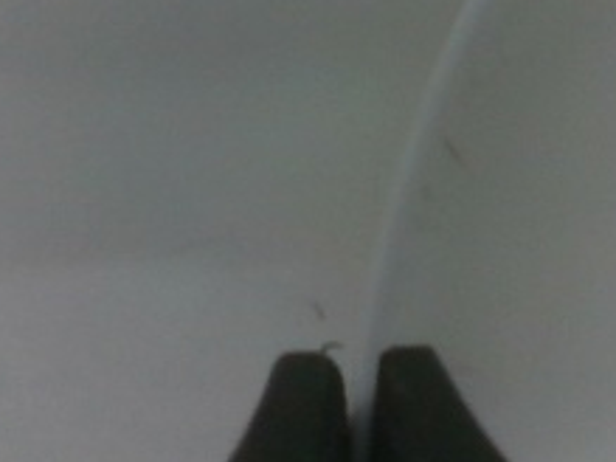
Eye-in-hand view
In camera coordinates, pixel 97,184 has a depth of 14.8 centimeters.
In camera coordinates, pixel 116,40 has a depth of 14.9 centimeters.
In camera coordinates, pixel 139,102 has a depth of 14.9 centimeters.
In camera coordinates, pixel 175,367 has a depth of 14.9 centimeters.
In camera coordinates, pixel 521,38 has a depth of 14.2 centimeters.
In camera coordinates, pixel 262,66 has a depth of 15.3 centimeters.
